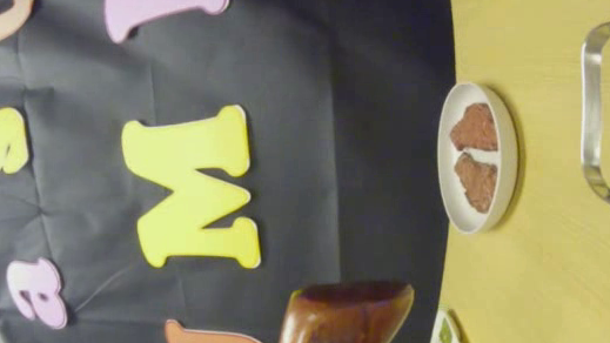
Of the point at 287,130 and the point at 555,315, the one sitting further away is the point at 287,130.
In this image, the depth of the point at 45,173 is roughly 75.8 centimetres.
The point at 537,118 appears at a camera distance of 33.2 centimetres.
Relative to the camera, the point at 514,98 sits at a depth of 38.1 centimetres.
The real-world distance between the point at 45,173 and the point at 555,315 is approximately 100.2 centimetres.
